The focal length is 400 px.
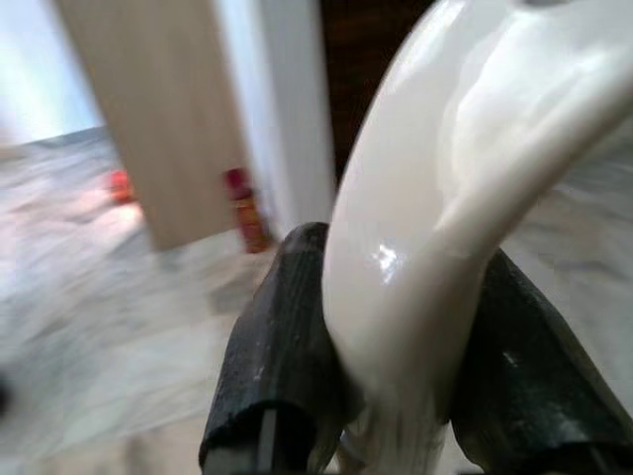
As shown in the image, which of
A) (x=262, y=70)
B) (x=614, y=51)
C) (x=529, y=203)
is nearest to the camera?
(x=614, y=51)

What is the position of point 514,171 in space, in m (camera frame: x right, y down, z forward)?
(0.034, -0.010, 0.068)

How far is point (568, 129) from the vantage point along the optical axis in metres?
0.063

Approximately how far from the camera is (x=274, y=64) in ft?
3.181

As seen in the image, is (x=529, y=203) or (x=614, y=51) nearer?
(x=614, y=51)

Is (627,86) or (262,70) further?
(262,70)

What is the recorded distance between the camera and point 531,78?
6.3 cm

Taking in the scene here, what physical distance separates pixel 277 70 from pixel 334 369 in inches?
39.73

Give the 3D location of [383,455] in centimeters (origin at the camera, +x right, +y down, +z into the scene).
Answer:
(1.2, 3.9, 7.0)

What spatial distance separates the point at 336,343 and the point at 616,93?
0.056m

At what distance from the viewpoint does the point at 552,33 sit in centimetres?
6.0

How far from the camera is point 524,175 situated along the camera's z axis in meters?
0.069

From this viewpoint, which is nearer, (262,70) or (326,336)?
(326,336)

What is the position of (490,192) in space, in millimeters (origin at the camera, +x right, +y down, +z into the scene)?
(31, -7, 71)

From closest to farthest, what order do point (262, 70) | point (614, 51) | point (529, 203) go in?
1. point (614, 51)
2. point (529, 203)
3. point (262, 70)

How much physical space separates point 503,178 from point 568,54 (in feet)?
0.067

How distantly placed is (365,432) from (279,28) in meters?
1.016

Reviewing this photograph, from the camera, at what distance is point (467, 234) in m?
0.076

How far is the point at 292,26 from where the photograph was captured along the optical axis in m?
0.946

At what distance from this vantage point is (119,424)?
96.4 centimetres

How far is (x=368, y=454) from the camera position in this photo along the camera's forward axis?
0.070 metres

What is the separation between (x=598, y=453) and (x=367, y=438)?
1.72 inches
